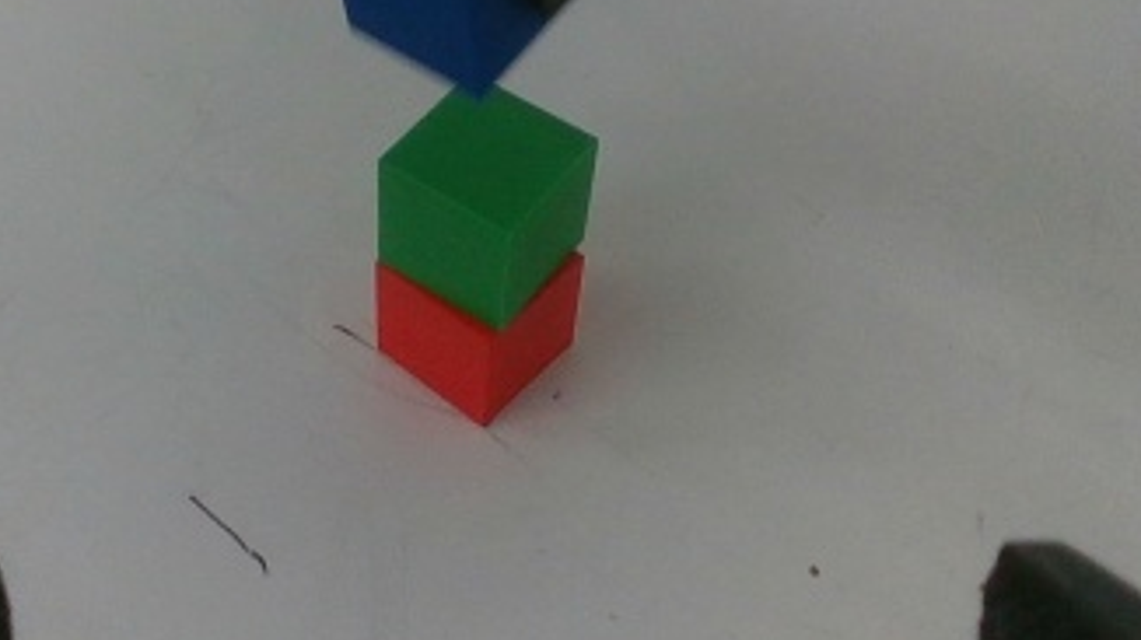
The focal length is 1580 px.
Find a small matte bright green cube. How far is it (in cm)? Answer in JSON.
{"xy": [491, 169], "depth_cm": 48.3}
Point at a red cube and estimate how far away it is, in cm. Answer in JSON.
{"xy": [474, 361], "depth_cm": 52.5}
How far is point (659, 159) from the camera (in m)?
0.63
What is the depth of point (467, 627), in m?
0.49
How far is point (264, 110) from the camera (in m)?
0.64
